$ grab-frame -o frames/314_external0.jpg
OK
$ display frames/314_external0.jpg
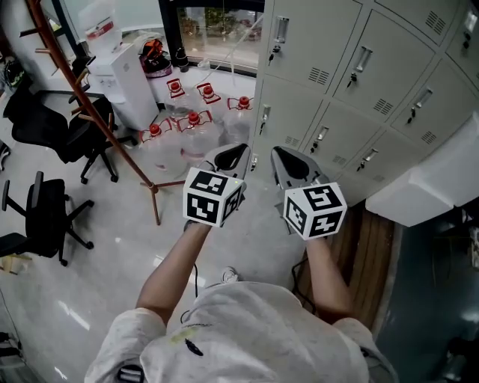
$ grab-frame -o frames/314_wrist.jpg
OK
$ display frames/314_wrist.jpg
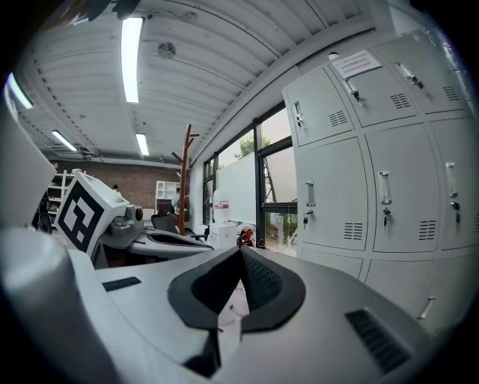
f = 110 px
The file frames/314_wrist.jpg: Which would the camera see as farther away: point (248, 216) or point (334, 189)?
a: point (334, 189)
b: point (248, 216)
b: point (248, 216)
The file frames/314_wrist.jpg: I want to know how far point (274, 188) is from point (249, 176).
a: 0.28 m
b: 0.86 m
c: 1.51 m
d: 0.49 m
d: 0.49 m
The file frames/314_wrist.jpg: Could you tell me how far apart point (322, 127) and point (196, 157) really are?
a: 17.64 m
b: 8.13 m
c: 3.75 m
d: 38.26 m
c: 3.75 m
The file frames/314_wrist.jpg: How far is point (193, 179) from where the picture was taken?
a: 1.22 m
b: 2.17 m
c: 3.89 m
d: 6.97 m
c: 3.89 m
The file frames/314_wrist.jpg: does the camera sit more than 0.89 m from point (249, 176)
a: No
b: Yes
b: Yes
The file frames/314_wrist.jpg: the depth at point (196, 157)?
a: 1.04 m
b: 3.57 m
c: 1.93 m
b: 3.57 m
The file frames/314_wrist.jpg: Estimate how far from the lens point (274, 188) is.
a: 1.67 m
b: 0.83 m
a: 1.67 m
